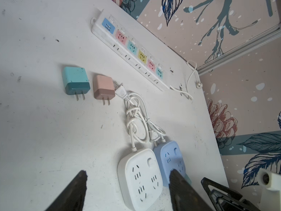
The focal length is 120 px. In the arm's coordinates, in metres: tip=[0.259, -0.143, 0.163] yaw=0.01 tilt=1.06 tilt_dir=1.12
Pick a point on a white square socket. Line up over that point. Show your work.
White square socket: pixel (139, 180)
Going straight down, the gripper lands at: (69, 171)
Offset right in the picture ~ 0.130 m
Offset up in the picture ~ -0.018 m
Picture right, in the arm's axes = (cos(yaw), sin(yaw)) = (cos(0.01), sin(0.01)) = (1.000, 0.010)
Picture up, in the arm's axes = (-sin(yaw), cos(yaw)) = (-0.010, 1.000)
Move = offset right * picture right + offset up * picture up = 0.130 * (1.000, 0.010) + (-0.018) * (-0.010, 1.000) = (0.130, -0.017) m
Target = tip + move = (0.259, -0.143) + (0.130, -0.017) = (0.389, -0.160) m
Length of the move = sqrt(0.130**2 + (-0.017)**2) = 0.131 m
Lined up already (within 0.02 m)? 0.131 >= 0.02, so no
